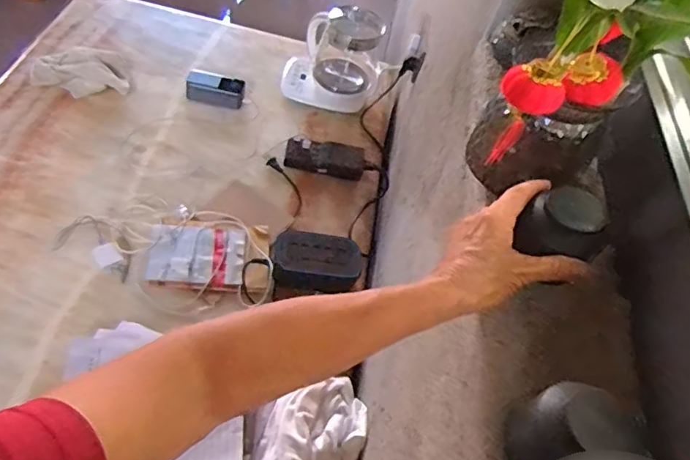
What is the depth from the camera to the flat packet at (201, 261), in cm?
97.3
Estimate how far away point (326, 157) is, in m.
1.120
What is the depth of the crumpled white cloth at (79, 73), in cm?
121.2
